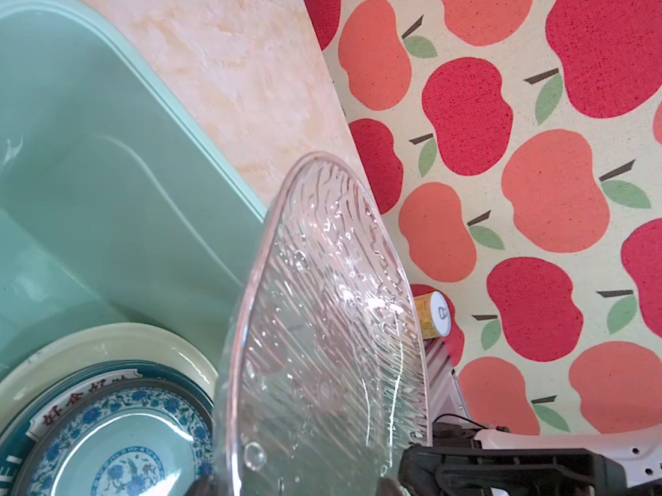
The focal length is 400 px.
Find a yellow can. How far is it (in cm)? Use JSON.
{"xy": [433, 314], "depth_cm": 69.4}
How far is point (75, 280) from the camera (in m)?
0.341
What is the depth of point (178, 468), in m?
0.317
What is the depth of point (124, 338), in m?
0.323
